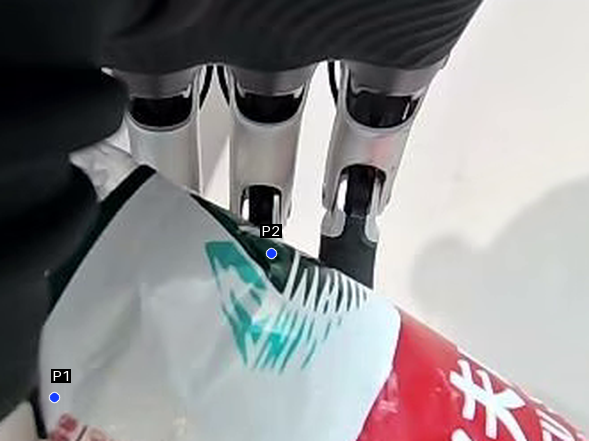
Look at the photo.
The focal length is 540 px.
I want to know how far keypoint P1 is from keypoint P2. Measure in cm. 4.0
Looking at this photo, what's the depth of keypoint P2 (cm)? 8.8
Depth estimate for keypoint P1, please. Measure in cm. 7.1
